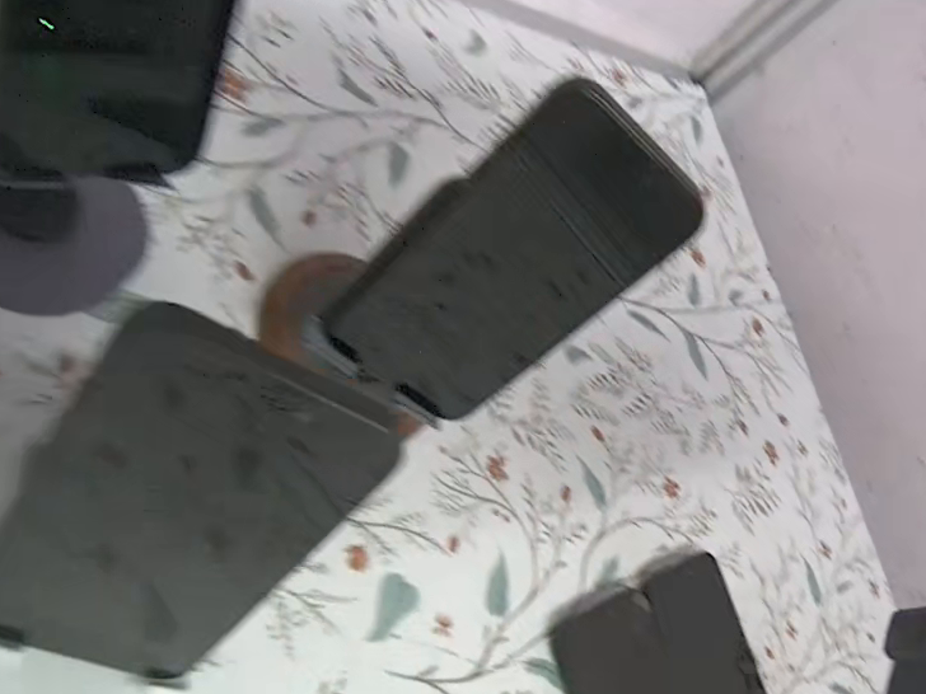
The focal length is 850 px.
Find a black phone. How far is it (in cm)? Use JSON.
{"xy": [534, 240], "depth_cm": 30.7}
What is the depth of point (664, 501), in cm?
52.5
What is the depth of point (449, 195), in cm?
30.2
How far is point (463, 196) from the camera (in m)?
0.300
